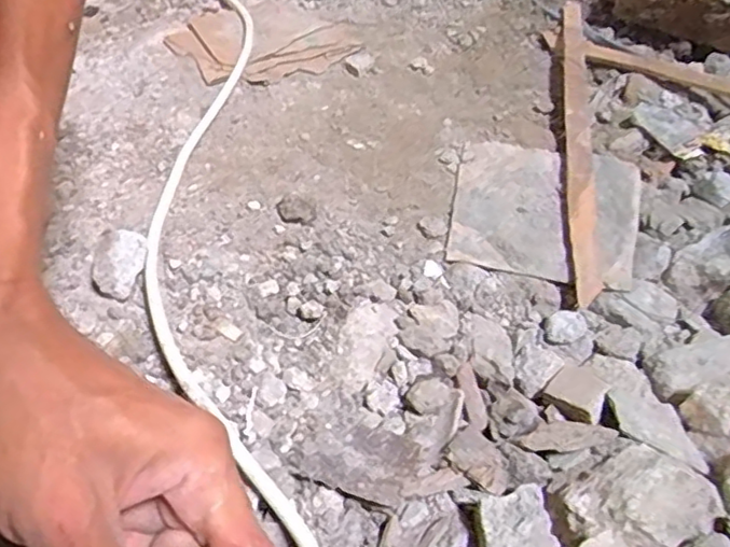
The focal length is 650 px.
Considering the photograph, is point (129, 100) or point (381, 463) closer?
point (381, 463)

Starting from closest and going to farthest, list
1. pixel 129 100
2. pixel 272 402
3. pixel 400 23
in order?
1. pixel 272 402
2. pixel 129 100
3. pixel 400 23

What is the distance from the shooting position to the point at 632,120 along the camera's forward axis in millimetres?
622

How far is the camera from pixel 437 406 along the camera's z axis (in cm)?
40.0

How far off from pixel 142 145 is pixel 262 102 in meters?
0.125

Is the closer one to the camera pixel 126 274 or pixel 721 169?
pixel 126 274

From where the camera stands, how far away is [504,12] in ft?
2.547

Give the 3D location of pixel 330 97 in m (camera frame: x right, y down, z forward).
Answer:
(-0.035, -0.176, 0.650)

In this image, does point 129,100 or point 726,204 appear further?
point 129,100

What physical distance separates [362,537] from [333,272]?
0.188 metres

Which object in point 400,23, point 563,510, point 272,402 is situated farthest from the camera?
point 400,23

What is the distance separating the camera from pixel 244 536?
0.757ft

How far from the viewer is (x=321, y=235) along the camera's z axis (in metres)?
0.509

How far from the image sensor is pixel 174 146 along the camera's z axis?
599mm

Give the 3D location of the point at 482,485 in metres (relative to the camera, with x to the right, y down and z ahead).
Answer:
(0.064, 0.116, 0.356)

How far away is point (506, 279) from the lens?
0.480 m

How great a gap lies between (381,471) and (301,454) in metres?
0.047

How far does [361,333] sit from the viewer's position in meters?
0.429

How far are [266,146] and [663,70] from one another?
0.415 metres

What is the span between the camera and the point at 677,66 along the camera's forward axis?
667mm

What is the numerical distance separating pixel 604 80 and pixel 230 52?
401 millimetres

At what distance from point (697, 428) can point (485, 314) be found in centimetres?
14.9

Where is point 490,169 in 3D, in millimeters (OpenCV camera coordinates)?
(109, -90, 564)
